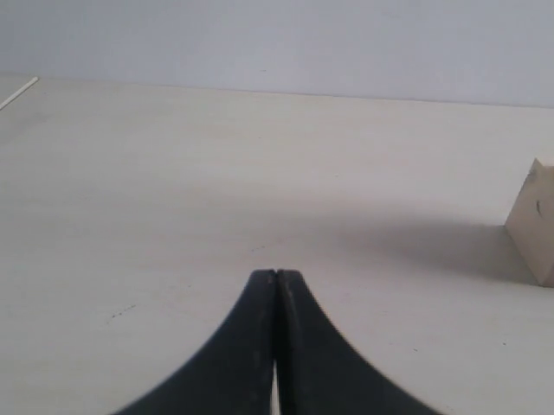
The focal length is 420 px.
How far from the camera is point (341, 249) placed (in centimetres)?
38.6

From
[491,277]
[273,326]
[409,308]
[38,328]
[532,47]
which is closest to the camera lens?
[273,326]

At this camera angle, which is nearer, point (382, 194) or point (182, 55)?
point (382, 194)

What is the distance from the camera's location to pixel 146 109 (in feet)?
1.961

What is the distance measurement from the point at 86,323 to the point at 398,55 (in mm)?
533

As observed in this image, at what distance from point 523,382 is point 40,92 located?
0.663 m

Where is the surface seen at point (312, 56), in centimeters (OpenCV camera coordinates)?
(5.4, -19.5, 63.1)

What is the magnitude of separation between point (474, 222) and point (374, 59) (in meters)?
0.307

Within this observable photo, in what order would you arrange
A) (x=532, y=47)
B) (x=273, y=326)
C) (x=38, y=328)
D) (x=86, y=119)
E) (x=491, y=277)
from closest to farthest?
(x=273, y=326), (x=38, y=328), (x=491, y=277), (x=86, y=119), (x=532, y=47)

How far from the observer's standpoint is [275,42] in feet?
2.037

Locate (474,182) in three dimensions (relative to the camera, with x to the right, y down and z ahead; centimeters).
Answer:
(22.6, -0.6, 48.7)

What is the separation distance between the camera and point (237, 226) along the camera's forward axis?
0.404 m

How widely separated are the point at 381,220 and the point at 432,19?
33.4cm

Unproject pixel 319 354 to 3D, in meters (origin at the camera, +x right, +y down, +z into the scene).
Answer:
(0.008, 0.030, 0.076)

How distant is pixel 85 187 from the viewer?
1.455ft

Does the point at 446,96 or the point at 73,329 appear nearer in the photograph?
the point at 73,329

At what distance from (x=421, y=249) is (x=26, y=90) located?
58.3 centimetres

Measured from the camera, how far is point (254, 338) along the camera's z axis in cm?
8.1

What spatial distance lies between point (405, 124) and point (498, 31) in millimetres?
181

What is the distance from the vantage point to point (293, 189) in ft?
1.502

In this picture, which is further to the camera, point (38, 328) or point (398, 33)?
point (398, 33)

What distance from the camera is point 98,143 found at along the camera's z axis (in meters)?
0.514

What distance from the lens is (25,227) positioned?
390 mm
